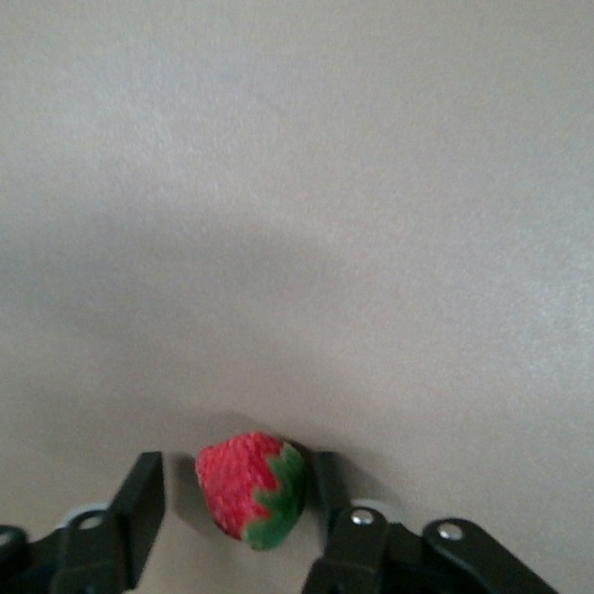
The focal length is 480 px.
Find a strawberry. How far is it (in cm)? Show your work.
Location: (243, 490)
Edge pixels: (240, 435), (280, 543)
Size in pixels = sqrt((280 - 240)^2 + (543 - 435)^2) = 115 px
Actual size ≈ 3.1 cm
Distance = focal length * actual size / size in pixels = 480 * 3.1 / 115 = 12.9 cm
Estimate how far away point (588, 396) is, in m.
0.137
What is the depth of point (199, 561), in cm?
15.7
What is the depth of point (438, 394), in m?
0.143
